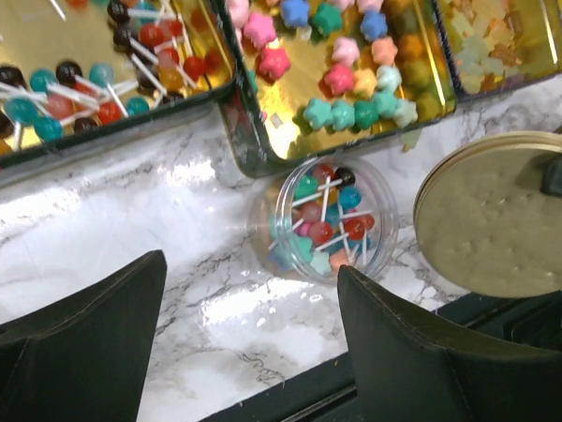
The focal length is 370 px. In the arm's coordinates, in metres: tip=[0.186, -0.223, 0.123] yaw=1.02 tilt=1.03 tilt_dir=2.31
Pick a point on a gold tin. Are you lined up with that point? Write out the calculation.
Gold tin: at (284, 98)
Where the gripper would land if lowered vertically: (188, 271)
Gap right in the picture ≈ 0.069 m
Gap up in the picture ≈ 0.130 m
Picture right, in the arm's axes = (cos(yaw), sin(yaw)) = (cos(1.02), sin(1.02)) = (0.523, 0.852)
Picture up, in the arm's axes = (-sin(yaw), cos(yaw)) = (-0.852, 0.523)
Move = gap right × picture right + gap up × picture up = 0.069 × (0.523, 0.852) + 0.130 × (-0.852, 0.523) = (-0.075, 0.127) m
New position = tip + move = (0.186, -0.223) + (-0.075, 0.127) = (0.111, -0.096) m
Length of the move = √((-0.075)² + 0.127²) = 0.147 m
Lined up (within 0.02 m)? 0.147 ≥ 0.02, so no
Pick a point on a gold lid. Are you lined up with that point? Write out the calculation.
Gold lid: at (485, 224)
Where the gripper would land if lowered vertically: (188, 271)
Gap right in the picture ≈ 0.108 m
Gap up in the picture ≈ 0.023 m
Picture right, in the arm's axes = (cos(yaw), sin(yaw)) = (cos(1.02), sin(1.02)) = (0.523, 0.852)
Picture up, in the arm's axes = (-sin(yaw), cos(yaw)) = (-0.852, 0.523)
Move = gap right × picture right + gap up × picture up = 0.108 × (0.523, 0.852) + 0.023 × (-0.852, 0.523) = (0.037, 0.104) m
New position = tip + move = (0.186, -0.223) + (0.037, 0.104) = (0.223, -0.119) m
Length of the move = √(0.037² + 0.104²) = 0.110 m
Lined up (within 0.02 m)? 0.110 ≥ 0.02, so no
